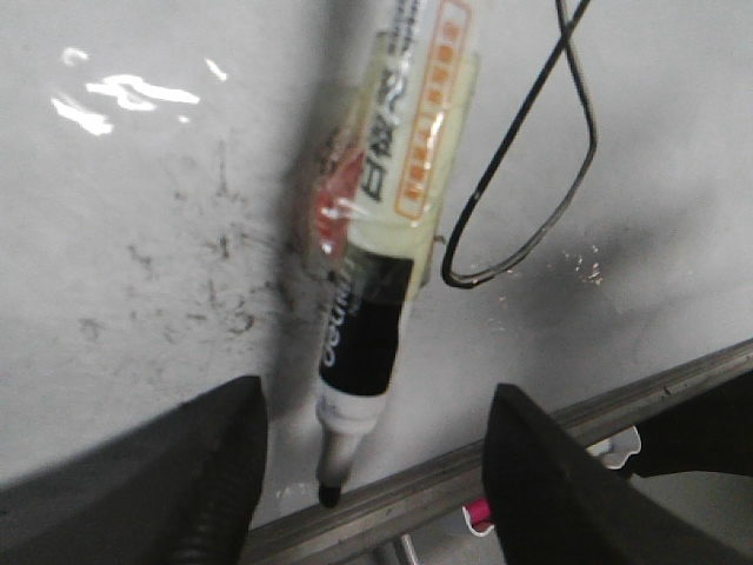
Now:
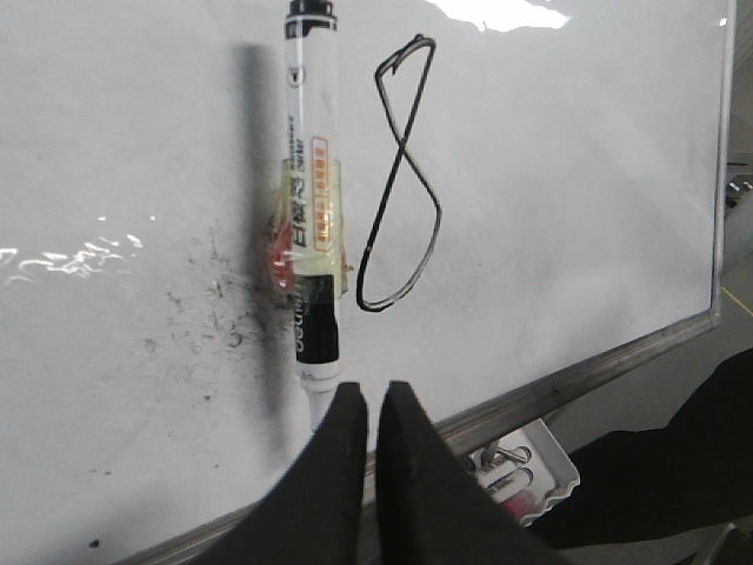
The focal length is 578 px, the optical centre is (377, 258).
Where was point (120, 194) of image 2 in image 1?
[41, 59]
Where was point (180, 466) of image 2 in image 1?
hidden
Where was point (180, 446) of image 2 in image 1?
hidden
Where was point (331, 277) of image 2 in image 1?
[410, 263]
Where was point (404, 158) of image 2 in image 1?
[563, 56]
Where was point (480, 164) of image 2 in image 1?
[672, 78]
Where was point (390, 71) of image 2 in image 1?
out of view
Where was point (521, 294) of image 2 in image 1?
[665, 272]
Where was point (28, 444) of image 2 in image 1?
out of view
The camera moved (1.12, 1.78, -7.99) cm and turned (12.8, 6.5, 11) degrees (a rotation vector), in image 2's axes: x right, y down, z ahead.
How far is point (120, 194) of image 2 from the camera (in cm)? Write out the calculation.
In image 1: (41, 59)
Lens distortion: small
Without the rotation = (41, 59) rotated by (-12.8, -6.5, -11) degrees = (-59, 260)
Shift in x = -59 - 120 = -179 px
Pixels from centre = -59 - 377 = -436 px
Depth = (focal length * move right - pixels from centre * move ahead) / shift = (578 * 1.12 - (-436) * (-7.99)) / (-179) = (647.36 - 3483.64) / (-179) = -2836.28 / (-179) = 15.8 cm
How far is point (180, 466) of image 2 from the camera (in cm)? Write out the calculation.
In image 1: hidden, so can't triangulate
Depth by eye ~ 17.7 cm
